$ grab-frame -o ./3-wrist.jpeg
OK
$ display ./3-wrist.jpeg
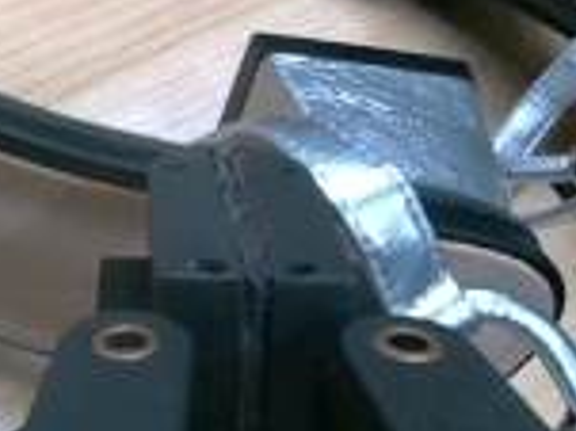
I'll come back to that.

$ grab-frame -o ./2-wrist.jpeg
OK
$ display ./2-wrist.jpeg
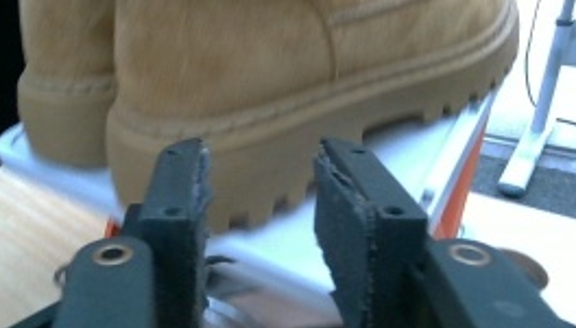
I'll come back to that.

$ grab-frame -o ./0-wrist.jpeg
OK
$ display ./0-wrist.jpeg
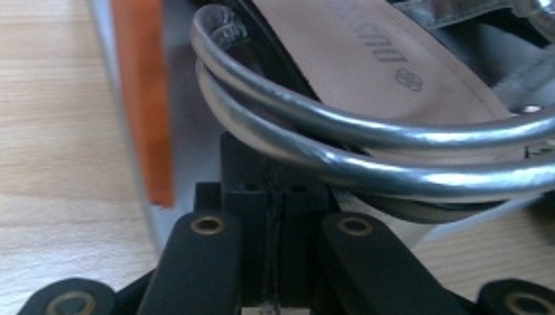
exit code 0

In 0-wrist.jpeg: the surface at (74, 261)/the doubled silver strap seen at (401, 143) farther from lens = the surface at (74, 261)
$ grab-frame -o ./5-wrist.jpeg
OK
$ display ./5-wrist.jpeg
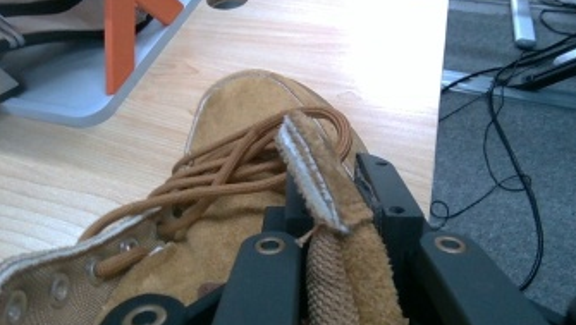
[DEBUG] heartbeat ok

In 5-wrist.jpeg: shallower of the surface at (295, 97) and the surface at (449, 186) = the surface at (295, 97)
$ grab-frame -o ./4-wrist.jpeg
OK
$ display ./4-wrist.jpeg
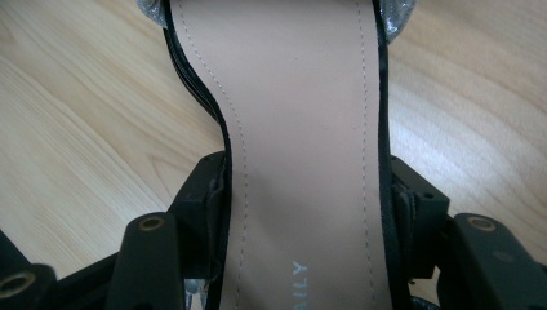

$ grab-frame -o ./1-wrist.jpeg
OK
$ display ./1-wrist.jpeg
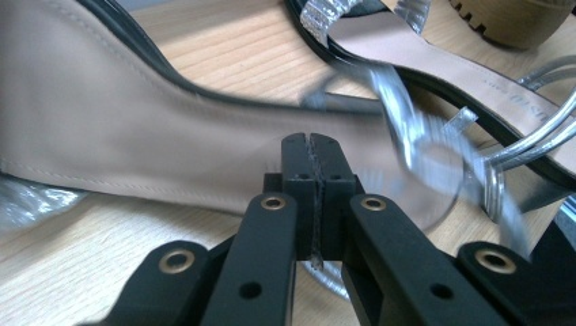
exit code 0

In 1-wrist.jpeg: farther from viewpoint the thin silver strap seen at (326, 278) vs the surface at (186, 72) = the surface at (186, 72)
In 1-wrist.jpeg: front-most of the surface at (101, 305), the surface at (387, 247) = the surface at (387, 247)
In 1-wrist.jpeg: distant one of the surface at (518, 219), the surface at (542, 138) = the surface at (518, 219)
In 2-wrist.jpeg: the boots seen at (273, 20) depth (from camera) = 165 millimeters
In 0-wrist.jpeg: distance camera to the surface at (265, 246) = 84 millimeters
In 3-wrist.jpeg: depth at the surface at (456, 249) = 121 millimeters
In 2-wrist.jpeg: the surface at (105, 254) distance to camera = 69 millimeters
